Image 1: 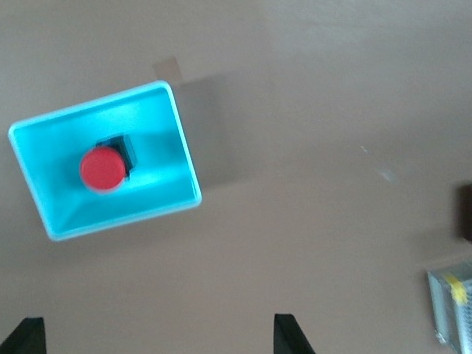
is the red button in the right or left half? left
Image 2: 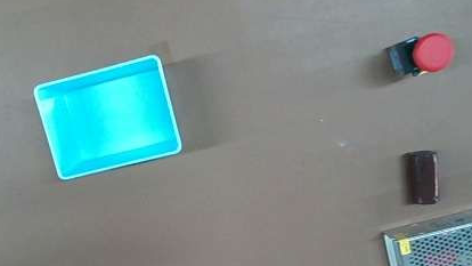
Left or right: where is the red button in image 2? right
